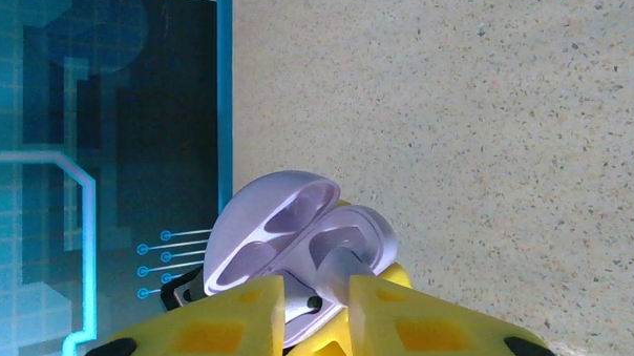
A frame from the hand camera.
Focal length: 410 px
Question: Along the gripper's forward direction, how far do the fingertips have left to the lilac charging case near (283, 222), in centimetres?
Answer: Close to 2.4 cm.

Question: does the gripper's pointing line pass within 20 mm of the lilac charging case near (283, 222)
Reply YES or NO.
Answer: YES.

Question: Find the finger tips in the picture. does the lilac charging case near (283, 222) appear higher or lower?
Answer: The lilac charging case near (283, 222) is higher in the picture.

